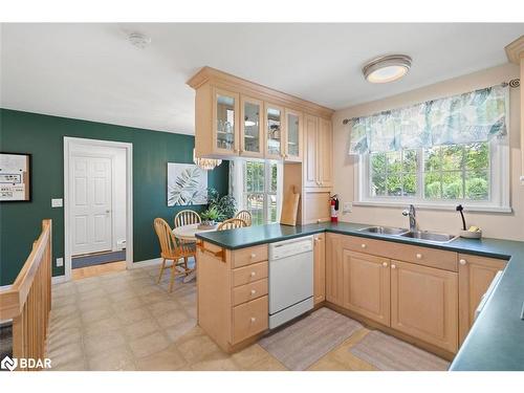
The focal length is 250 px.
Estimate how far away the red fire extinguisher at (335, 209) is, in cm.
320.3
